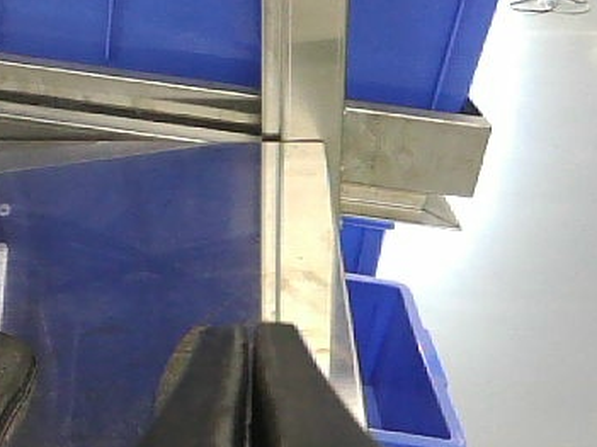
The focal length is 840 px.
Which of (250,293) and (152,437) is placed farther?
(250,293)

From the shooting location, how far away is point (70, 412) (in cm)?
36.8

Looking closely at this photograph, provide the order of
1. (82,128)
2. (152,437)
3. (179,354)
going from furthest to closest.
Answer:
(82,128), (179,354), (152,437)

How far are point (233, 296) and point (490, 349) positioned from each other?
142.5cm

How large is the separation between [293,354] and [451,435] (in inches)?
37.21

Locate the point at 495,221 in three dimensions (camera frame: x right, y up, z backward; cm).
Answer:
(53.1, 0.6, -232.4)

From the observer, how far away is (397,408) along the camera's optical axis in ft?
3.966

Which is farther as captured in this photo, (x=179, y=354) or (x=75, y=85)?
(x=75, y=85)

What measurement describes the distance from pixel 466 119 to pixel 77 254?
37.2cm

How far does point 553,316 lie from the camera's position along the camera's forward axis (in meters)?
1.914

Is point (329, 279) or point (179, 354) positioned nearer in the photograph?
point (179, 354)

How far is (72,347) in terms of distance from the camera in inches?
16.13

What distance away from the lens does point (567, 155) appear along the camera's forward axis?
108.23 inches

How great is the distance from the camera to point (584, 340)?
6.030ft

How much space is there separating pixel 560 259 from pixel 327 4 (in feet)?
5.513

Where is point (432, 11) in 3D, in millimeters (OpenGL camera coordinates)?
(114, 180, -715)

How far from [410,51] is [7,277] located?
0.412 meters

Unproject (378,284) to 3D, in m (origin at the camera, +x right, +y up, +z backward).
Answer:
(0.116, -0.089, -1.243)

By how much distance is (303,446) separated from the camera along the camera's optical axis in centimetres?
8.6

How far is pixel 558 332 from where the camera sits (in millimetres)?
1861

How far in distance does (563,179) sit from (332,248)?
222.4 cm

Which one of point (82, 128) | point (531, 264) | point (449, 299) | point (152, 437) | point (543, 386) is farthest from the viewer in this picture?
point (531, 264)

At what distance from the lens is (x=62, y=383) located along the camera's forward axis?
38.5 centimetres
